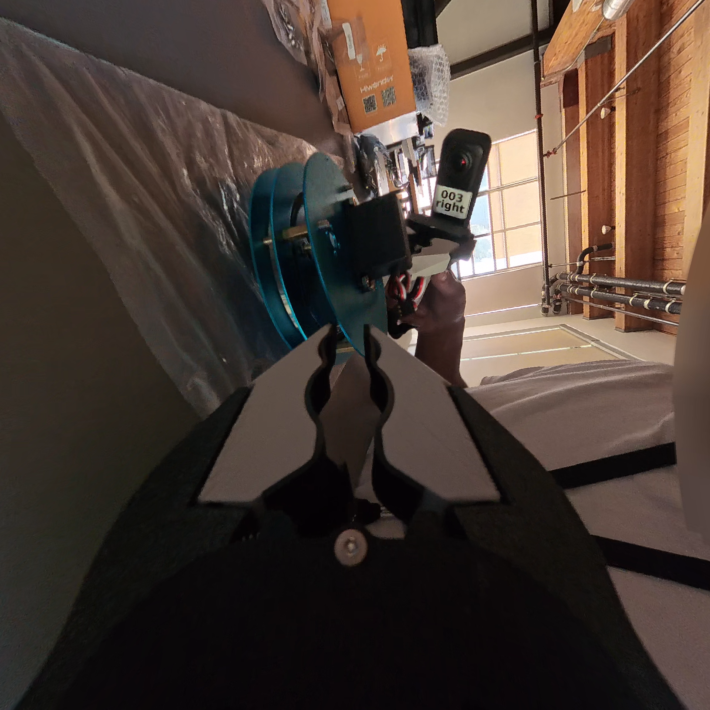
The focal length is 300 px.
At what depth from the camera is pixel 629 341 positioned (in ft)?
12.308

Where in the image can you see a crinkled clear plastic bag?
(154, 199)

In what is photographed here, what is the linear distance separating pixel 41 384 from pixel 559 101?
738.3 centimetres

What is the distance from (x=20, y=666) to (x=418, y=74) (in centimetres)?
74.7

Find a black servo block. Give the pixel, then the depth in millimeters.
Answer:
[378,234], 170 millimeters

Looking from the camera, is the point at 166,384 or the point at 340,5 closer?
the point at 166,384

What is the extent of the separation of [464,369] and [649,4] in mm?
4464

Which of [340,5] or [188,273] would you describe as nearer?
[188,273]

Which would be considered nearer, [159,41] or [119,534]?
[119,534]

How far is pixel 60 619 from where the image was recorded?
69 mm

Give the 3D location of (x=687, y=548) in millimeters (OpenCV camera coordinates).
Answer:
(200, 117, 179)

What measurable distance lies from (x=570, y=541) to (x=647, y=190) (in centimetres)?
547.6

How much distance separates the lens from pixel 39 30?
0.261 ft

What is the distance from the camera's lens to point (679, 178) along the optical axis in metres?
3.251

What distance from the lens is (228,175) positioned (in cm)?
14.8

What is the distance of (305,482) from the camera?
0.226 ft

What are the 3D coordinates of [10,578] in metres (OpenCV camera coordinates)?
(-0.073, 0.047, 0.063)

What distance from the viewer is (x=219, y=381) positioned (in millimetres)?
125

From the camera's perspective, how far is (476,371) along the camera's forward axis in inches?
159.37
